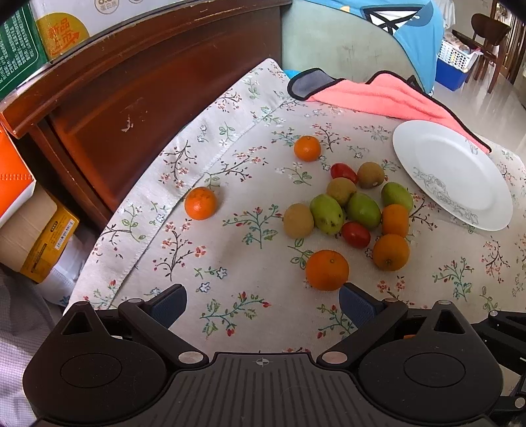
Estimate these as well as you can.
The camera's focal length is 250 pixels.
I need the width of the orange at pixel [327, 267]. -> 0.033 metres
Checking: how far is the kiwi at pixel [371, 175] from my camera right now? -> 0.225 metres
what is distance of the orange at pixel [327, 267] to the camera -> 0.171 metres
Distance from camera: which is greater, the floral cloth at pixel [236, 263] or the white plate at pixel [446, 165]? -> the white plate
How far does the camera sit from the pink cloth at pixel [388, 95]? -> 0.310 metres
